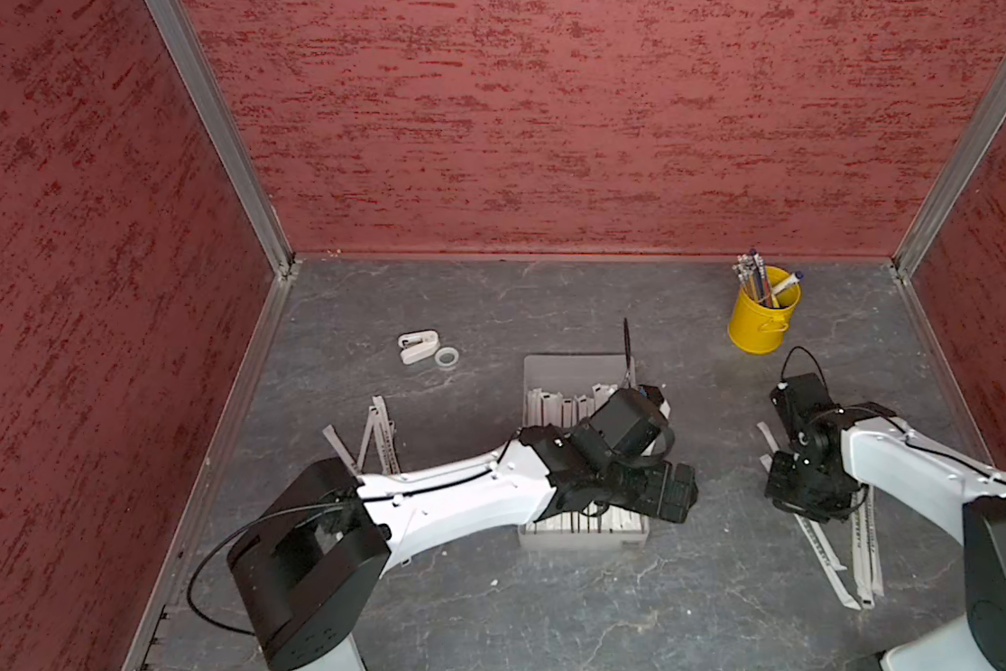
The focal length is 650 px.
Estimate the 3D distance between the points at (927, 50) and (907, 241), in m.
0.388
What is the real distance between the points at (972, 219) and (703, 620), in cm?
78.7
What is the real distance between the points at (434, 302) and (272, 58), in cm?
45.7
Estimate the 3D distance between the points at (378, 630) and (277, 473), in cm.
28.4
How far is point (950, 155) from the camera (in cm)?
108.5
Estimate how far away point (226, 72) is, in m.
0.979
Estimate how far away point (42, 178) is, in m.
0.701
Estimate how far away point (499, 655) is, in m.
0.803
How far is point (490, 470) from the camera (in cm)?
56.0
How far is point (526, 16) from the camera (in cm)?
90.5
